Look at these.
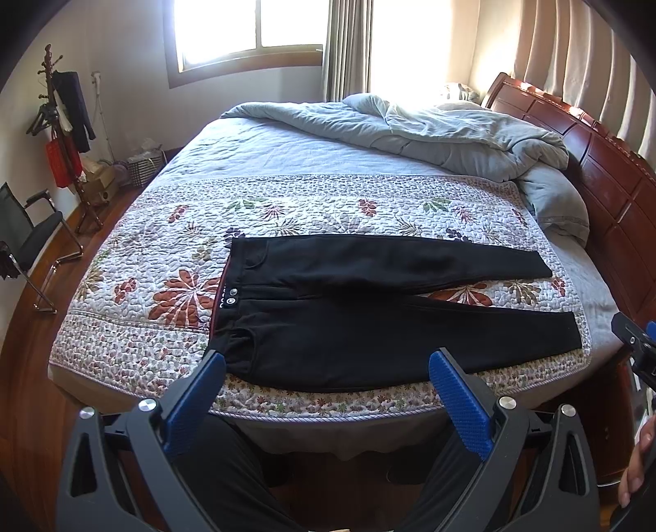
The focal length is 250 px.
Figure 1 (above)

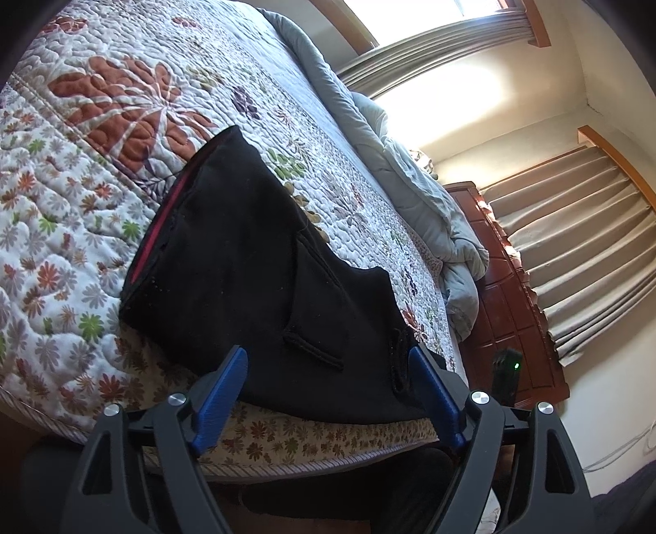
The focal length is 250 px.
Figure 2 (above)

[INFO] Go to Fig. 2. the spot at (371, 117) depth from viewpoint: 1131 millimetres
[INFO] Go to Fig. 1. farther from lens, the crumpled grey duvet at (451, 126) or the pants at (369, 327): The crumpled grey duvet
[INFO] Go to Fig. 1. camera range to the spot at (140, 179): 1677 millimetres
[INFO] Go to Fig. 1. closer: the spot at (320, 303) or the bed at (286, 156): The spot at (320, 303)
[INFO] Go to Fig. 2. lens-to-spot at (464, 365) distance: 1162 millimetres
